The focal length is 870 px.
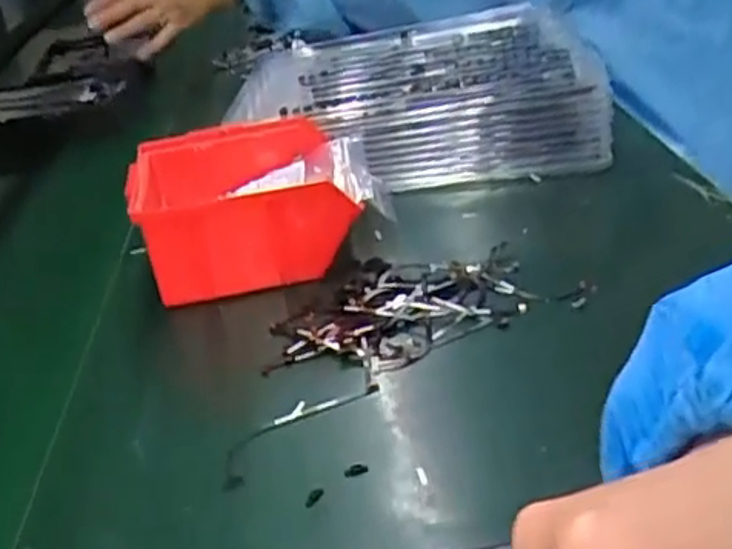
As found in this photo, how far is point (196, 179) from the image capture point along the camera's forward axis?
57.2 cm

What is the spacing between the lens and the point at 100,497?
0.38 m

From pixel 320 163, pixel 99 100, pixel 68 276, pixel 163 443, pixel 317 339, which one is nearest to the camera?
pixel 163 443

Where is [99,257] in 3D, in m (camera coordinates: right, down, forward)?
(-0.286, -0.018, 0.923)

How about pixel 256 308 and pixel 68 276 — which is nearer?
pixel 256 308

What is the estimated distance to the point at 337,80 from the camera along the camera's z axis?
0.65m

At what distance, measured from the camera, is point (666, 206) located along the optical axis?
533 millimetres

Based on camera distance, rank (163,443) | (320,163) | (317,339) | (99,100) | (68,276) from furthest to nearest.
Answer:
(68,276) → (99,100) → (320,163) → (317,339) → (163,443)

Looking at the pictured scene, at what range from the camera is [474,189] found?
594 millimetres

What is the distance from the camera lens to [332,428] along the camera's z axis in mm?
398

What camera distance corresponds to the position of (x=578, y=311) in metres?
0.45

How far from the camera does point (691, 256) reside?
48.2cm

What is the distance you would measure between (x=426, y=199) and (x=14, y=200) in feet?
1.59

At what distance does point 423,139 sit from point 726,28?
1.392 feet

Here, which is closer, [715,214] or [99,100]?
[715,214]

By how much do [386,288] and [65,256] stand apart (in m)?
0.54

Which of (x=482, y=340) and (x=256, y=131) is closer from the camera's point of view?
(x=482, y=340)

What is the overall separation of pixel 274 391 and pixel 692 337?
0.22m

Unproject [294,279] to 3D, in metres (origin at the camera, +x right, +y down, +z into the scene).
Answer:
(-0.043, 0.003, 0.518)

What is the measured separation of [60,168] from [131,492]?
1.760ft

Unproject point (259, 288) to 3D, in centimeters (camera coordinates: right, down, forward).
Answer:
(-6.4, 0.8, 51.7)

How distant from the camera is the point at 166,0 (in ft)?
2.64

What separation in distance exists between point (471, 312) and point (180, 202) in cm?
22.0
